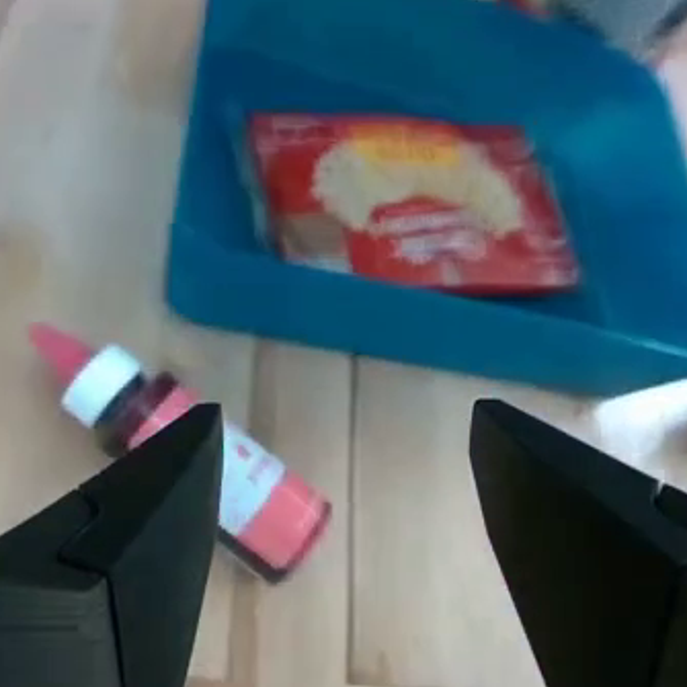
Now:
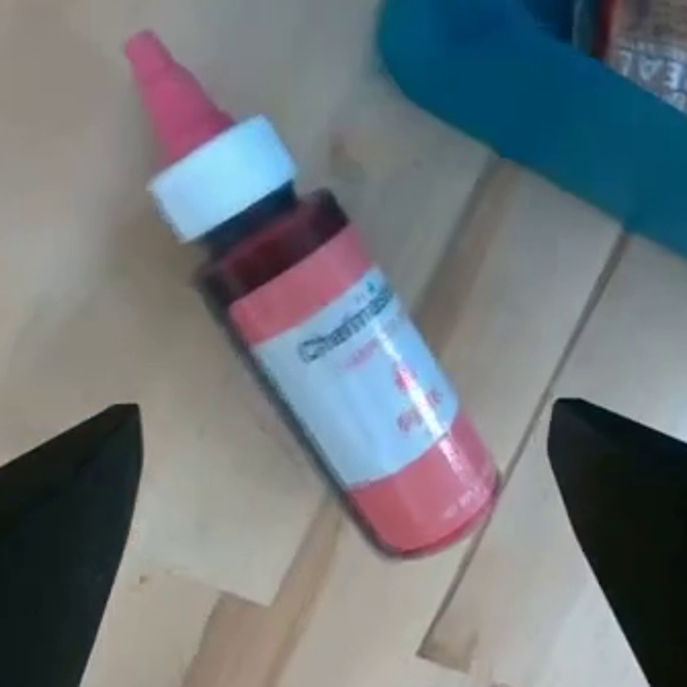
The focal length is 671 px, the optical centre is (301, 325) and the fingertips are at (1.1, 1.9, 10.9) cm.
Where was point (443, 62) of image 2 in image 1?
[203, 288]
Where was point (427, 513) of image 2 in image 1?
[286, 528]
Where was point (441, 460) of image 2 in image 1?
[285, 495]
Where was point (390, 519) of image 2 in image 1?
[265, 541]
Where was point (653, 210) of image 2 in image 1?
[362, 337]
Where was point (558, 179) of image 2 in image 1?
[300, 338]
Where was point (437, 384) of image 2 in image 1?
[267, 455]
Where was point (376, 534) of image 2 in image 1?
[265, 562]
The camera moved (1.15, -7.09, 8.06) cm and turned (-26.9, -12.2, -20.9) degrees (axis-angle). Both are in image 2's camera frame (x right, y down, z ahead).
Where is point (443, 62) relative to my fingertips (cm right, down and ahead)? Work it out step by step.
Same point in image 1: (203, 288)
Lens distortion: small
Without the rotation = (203, 288) rotated by (26.9, 12.2, 20.9) degrees = (429, -67)
Shift in y = -67 - 62 = -129 px
Pixels from centre = -67 - 325 = -392 px
Depth = (focal length × move down - pixels from centre × move ahead) / shift = (671 × (-7.09) - (-392) × 8.06) / (-129) = (-4757.39 - (-3159.52)) / (-129) = -1597.87 / (-129) = 12.4 cm
Right of the camera = (x - centre x) × depth / focal length = (443 - 301) × 12.4 / 671 = 2.6 cm
Down from the camera = (y - centre y) × depth / focal length = (62 - 325) × 12.4 / 671 = -4.9 cm
From the fingertips = (right, down, depth) - fingertips = (2.6, -4.9, 12.4) - (1.1, 1.9, 10.9) = (1.5, -6.8, 1.5) cm
Between the fingers? no
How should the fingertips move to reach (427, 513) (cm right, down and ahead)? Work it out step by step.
Same point in image 1: (286, 528)
Lens distortion: small
Without the rotation = (286, 528) rotated by (26.9, 12.2, 20.9) degrees = (415, 220)
Shift in y = 220 - 513 = -293 px
Pixels from centre = 220 - 325 = -105 px
Depth = (focal length × move down - pixels from centre × move ahead) / shift = (671 × (-7.09) - (-105) × 8.06) / (-293) = (-4757.39 - (-846.3)) / (-293) = -3911.09 / (-293) = 13.3 cm
Right of the camera = (x - centre x) × depth / focal length = (427 - 301) × 13.3 / 671 = 2.5 cm
Down from the camera = (y - centre y) × depth / focal length = (513 - 325) × 13.3 / 671 = 3.7 cm
From the fingertips = (right, down, depth) - fingertips = (2.5, 3.7, 13.3) - (1.1, 1.9, 10.9) = (1.4, 1.8, 2.4) cm
Between the fingers? no
